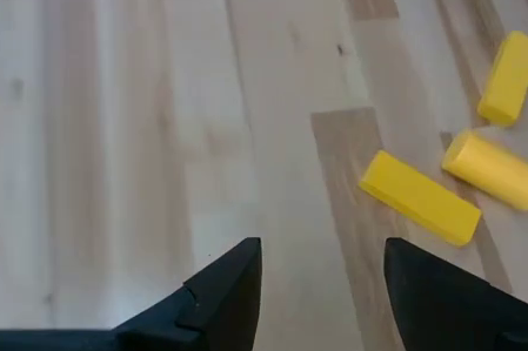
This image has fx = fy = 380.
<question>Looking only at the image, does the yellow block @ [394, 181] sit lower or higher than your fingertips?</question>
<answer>The yellow block @ [394, 181] is higher in the image.</answer>
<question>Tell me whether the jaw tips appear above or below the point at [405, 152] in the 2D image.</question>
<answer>The jaw tips appear below the point at [405, 152] in the 2D image.</answer>
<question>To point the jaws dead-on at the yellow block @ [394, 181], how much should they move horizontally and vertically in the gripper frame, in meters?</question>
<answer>Move the gripper 0.055 meters to the right and 0.021 meters down.</answer>
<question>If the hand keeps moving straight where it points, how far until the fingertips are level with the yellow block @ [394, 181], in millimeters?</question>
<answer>I'd say 128 millimeters.</answer>
